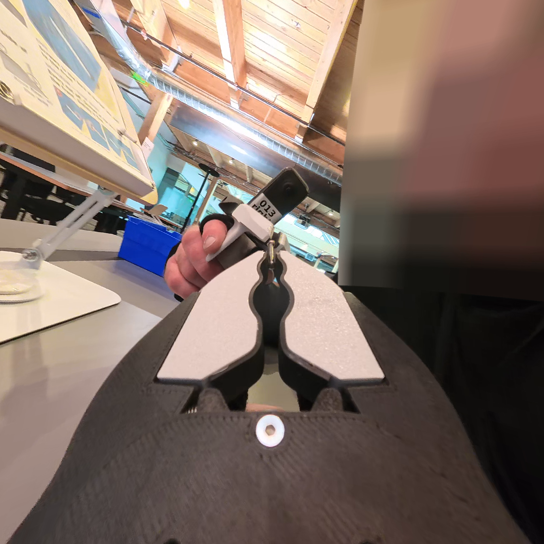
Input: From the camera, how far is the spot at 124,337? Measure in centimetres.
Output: Depth: 26.5 centimetres.
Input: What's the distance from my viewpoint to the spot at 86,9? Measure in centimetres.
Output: I'd say 268.9 centimetres.
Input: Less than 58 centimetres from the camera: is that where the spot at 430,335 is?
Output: yes
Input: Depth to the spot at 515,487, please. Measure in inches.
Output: I'd say 7.7 inches.
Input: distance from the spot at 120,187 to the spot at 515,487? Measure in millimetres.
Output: Approximately 503 millimetres.
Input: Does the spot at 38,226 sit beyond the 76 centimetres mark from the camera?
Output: no
